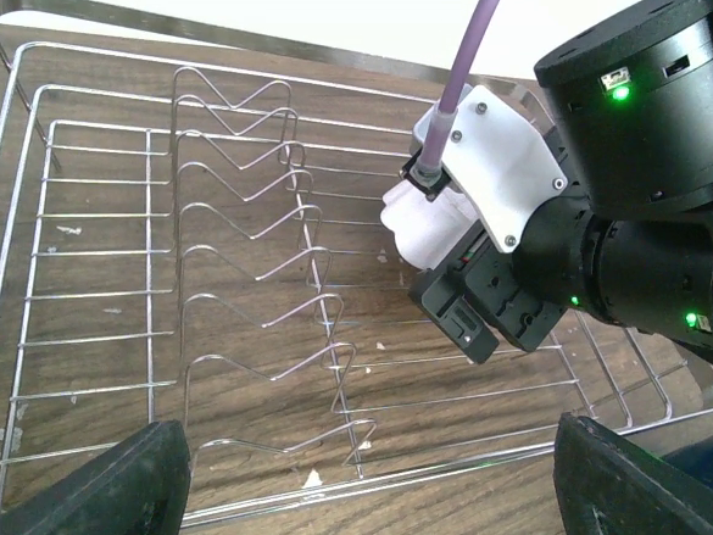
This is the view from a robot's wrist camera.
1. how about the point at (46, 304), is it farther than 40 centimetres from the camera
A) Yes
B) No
B)
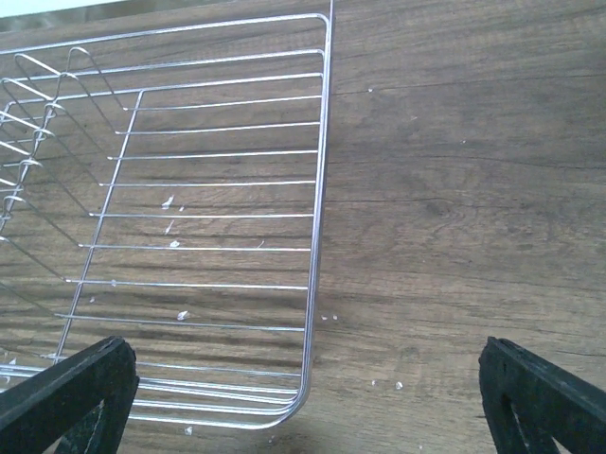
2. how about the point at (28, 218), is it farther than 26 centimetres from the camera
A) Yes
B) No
A)
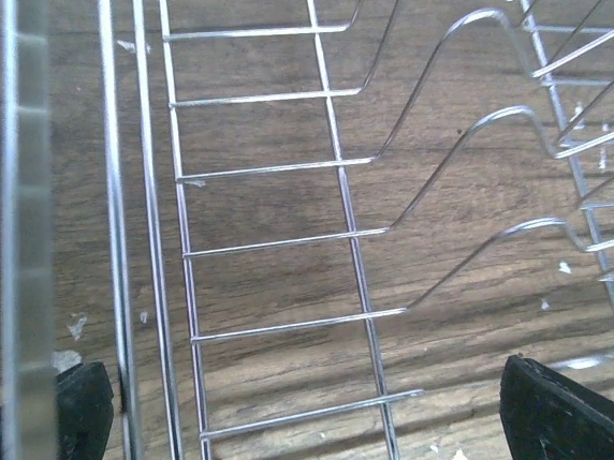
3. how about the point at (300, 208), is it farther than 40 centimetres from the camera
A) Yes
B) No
B)
